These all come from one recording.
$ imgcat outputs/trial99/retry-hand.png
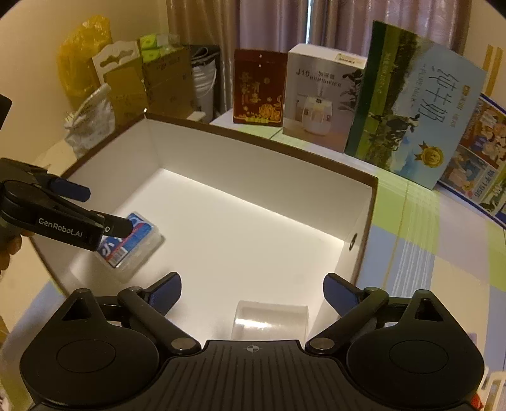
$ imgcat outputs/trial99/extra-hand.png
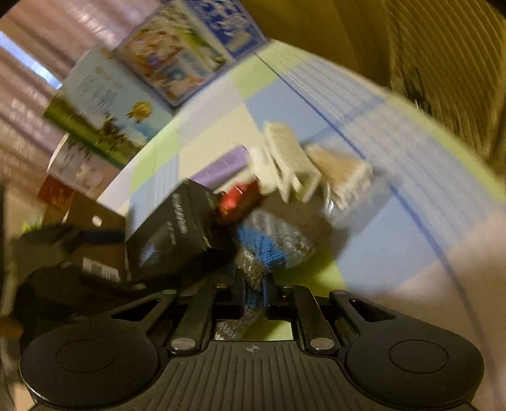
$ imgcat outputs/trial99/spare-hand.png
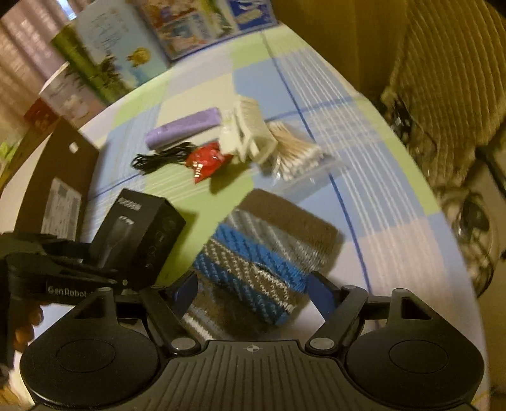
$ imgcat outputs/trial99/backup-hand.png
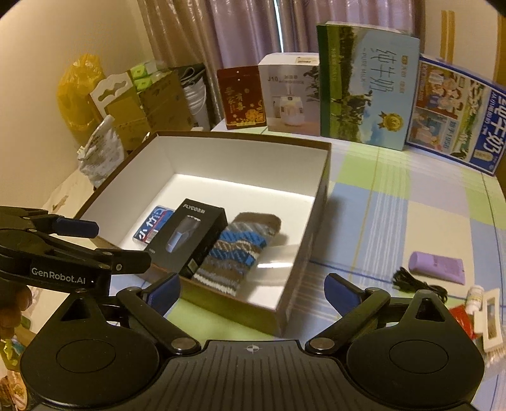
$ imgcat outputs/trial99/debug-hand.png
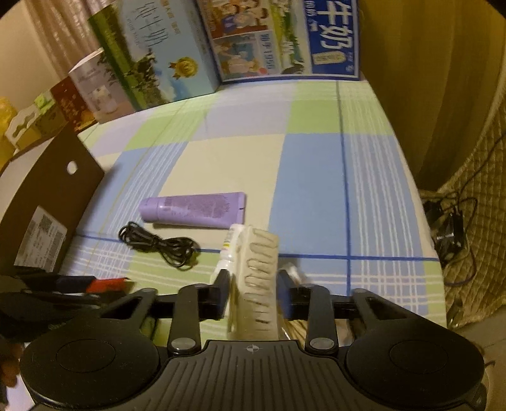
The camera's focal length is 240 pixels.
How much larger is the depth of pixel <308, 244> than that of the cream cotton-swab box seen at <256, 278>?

7.5 cm

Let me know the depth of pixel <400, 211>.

20.1 cm

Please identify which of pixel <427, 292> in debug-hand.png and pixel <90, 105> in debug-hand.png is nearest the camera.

pixel <427, 292> in debug-hand.png

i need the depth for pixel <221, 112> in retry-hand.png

156.2 cm

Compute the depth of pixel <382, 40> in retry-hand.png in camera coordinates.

23.5 cm

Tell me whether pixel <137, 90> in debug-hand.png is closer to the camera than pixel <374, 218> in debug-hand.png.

no

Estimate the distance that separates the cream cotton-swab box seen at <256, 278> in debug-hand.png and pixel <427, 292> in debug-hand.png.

15.1 cm

